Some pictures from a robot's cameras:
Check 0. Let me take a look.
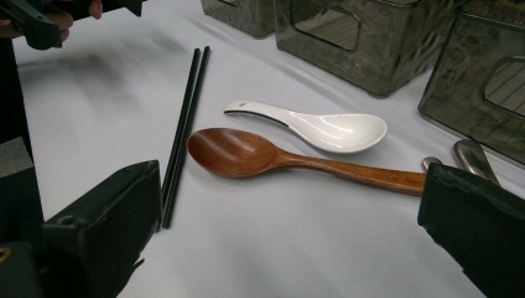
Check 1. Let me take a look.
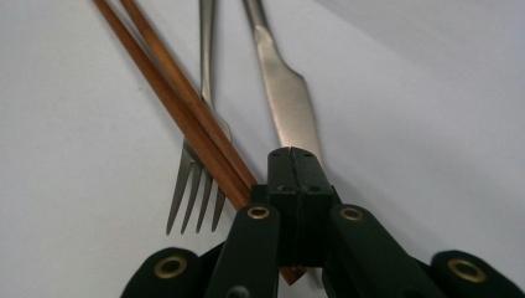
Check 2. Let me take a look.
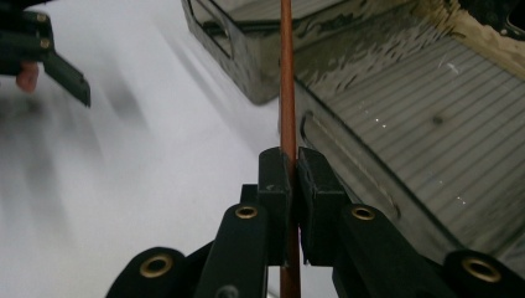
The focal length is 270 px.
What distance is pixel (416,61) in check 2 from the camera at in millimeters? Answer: About 285 mm from the camera.
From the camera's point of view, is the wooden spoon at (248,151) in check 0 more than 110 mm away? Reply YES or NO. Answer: YES
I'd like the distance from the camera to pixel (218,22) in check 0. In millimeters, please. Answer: Around 392 mm.
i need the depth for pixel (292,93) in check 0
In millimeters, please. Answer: I'd estimate 252 mm.
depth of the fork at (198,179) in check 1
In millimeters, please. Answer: I'd say 124 mm.
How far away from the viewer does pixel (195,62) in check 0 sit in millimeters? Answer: Pixel (195,62) in check 0 sits about 310 mm away.
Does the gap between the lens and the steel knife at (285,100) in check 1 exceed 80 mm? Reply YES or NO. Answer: YES
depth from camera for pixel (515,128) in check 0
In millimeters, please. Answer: It's about 163 mm away.
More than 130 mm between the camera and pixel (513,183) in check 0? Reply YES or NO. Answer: YES
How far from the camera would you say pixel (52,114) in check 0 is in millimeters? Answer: Pixel (52,114) in check 0 sits about 273 mm away.
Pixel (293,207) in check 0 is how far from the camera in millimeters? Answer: Looks like 169 mm.
